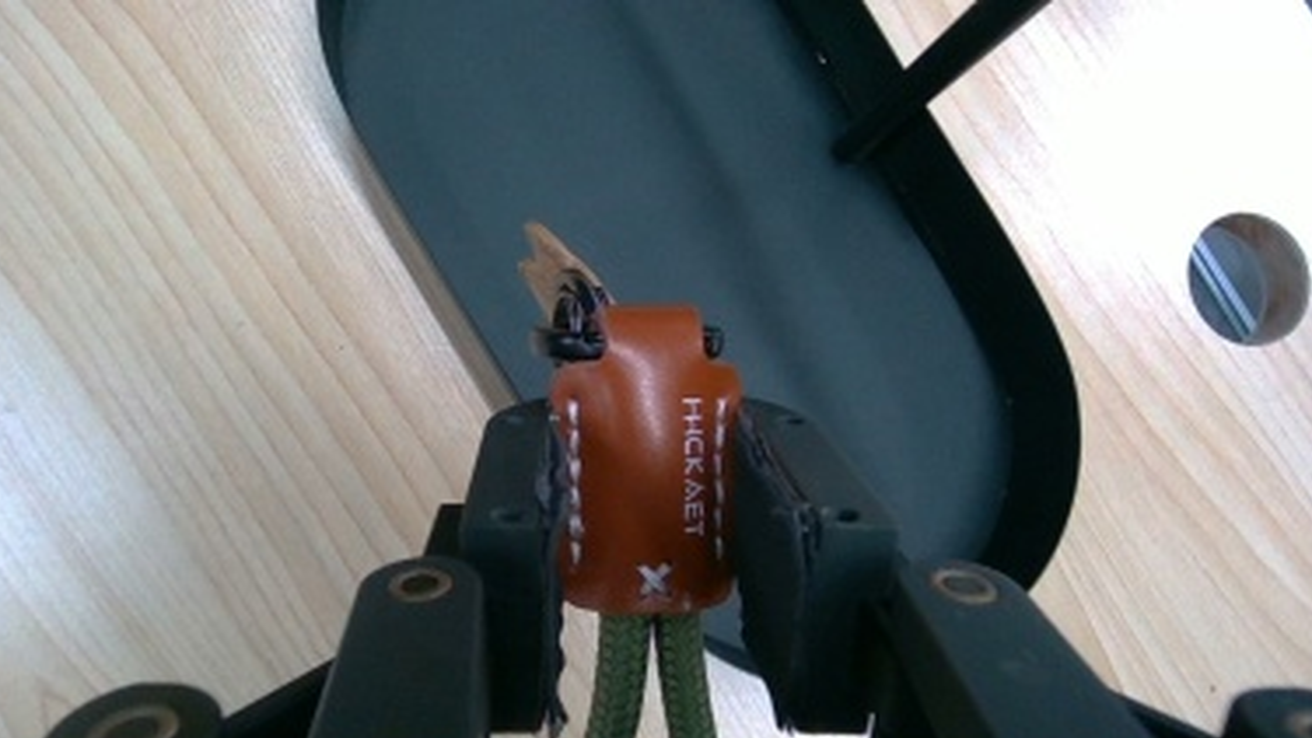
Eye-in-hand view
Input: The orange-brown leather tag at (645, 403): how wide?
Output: 0.020 m
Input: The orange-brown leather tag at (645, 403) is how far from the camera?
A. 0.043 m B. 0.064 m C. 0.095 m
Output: C. 0.095 m
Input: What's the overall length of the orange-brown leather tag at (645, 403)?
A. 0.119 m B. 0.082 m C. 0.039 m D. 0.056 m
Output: C. 0.039 m
